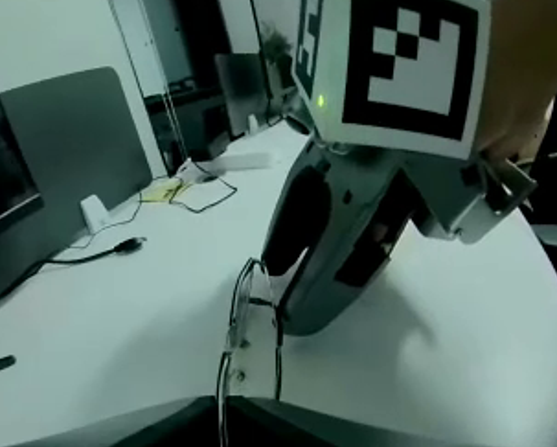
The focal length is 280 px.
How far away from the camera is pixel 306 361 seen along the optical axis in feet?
0.550

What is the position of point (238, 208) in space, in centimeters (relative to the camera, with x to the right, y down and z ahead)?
(-5.7, -2.2, 39.6)

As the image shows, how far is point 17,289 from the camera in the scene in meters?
0.272

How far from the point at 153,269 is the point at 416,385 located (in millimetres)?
265

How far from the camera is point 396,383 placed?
0.486 ft

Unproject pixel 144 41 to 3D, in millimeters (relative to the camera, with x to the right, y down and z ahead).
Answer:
(-633, -963, 1213)

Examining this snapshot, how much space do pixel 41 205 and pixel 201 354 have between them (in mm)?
265

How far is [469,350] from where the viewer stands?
0.160 meters

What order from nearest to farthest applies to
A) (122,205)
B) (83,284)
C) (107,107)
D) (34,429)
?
(34,429) < (83,284) < (107,107) < (122,205)

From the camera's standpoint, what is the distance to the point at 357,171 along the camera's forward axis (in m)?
0.137

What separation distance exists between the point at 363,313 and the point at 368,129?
141 millimetres

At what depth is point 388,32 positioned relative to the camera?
9.0 centimetres

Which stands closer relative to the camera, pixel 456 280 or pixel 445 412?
pixel 445 412

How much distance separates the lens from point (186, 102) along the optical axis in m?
1.354

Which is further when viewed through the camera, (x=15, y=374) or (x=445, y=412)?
(x=15, y=374)

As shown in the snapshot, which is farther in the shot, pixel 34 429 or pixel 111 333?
pixel 111 333

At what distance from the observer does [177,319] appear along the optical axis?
21.0cm

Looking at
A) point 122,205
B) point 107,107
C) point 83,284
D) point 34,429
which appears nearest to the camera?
point 34,429

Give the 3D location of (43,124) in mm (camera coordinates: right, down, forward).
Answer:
(-330, -160, 309)

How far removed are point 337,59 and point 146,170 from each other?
516 millimetres

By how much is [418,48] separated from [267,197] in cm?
33.2

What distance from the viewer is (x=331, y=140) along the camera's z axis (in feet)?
0.345
